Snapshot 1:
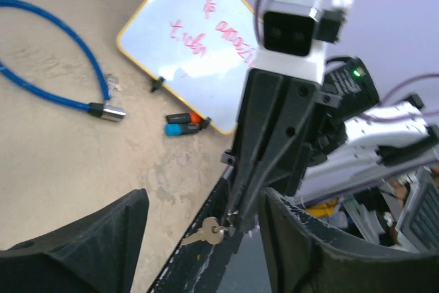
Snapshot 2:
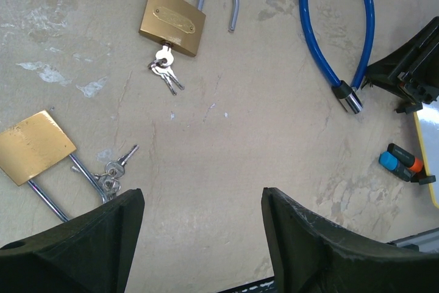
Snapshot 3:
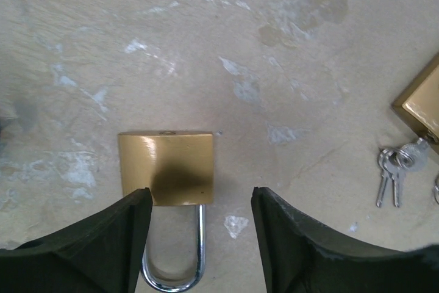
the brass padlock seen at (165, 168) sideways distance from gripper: 1 inch left
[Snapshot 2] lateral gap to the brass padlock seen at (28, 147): 6 inches left
